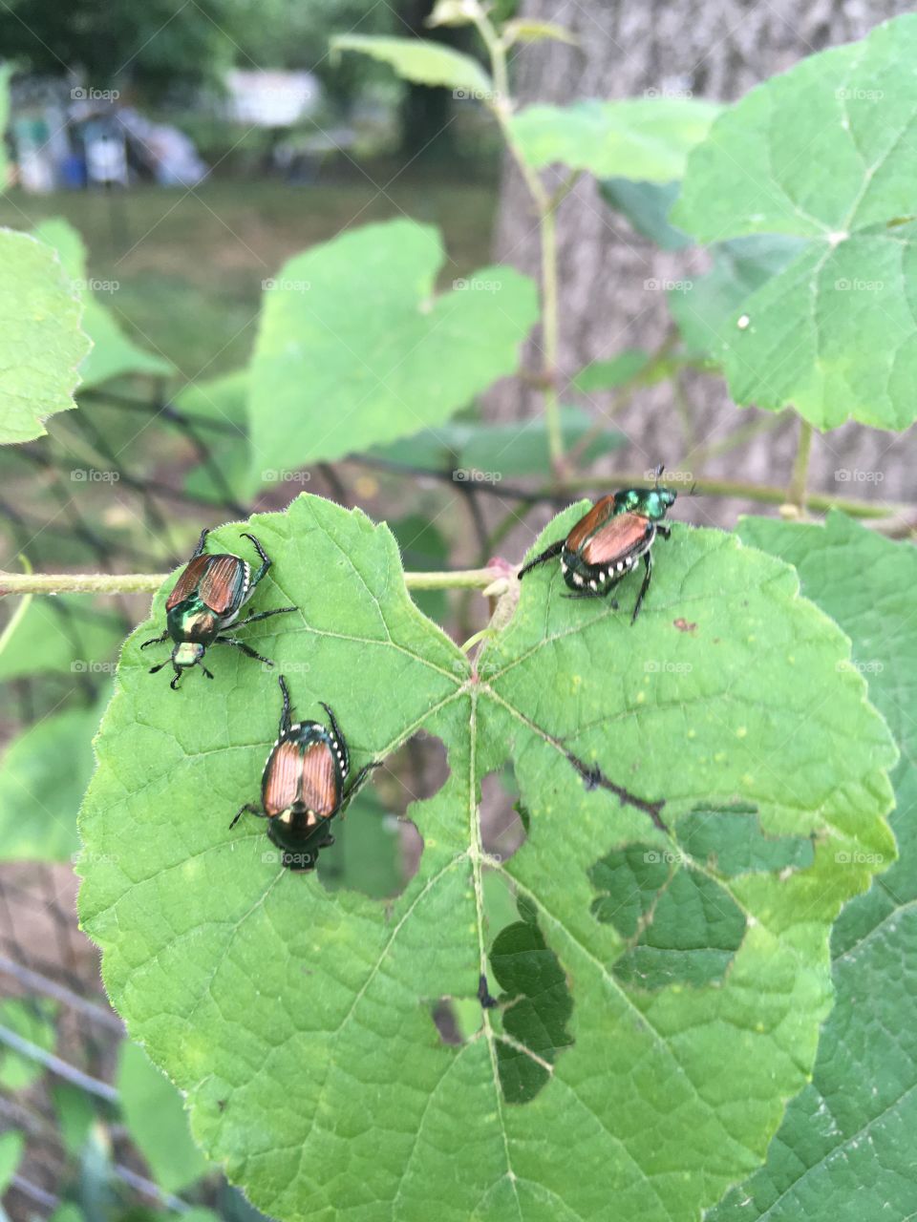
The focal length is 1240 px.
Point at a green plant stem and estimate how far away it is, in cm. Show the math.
Position in the image: (742, 493)
Edge pixels: (564, 480), (911, 510)
Size in pixels = √((911 - 564)² + (510 - 480)²) = 348 px
Real size ≈ 3.9 cm
Distance from the camera = focal length · real size / size in pixels = 1240 · 3.9 / 348 = 13.9 cm
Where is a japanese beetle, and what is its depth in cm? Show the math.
Position in the image: (304, 787)
Edge pixels: (291, 868), (321, 702)
Size in pixels = √((321 - 291)² + (868 - 702)²) = 169 px
Real size ≈ 1.2 cm
Distance from the camera = focal length · real size / size in pixels = 1240 · 1.2 / 169 = 8.8 cm
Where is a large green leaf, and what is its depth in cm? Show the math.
Position in the image: (374, 345)
Edge pixels: (249, 410), (514, 271)
Size in pixels = √((514 - 249)² + (410 - 271)²) = 299 px
Real size ≈ 3.7 cm
Distance from the camera = focal length · real size / size in pixels = 1240 · 3.7 / 299 = 15.3 cm
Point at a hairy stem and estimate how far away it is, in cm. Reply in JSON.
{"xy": [799, 468], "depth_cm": 11.9}
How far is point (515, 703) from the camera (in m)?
0.09
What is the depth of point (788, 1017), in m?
0.08
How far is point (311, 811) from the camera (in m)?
0.09
